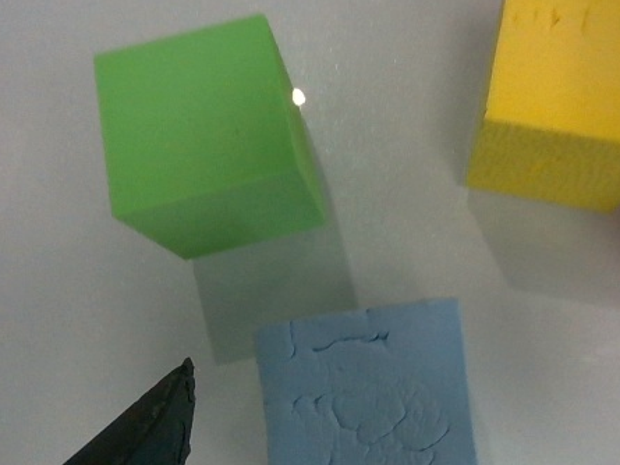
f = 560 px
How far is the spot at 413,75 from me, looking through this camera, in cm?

25.3 cm

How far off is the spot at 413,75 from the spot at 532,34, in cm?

7.8 cm

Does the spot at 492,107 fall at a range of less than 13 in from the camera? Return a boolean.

true

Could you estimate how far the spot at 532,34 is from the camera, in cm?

18.0 cm

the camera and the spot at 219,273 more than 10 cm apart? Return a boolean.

true

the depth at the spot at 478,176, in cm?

21.7 cm

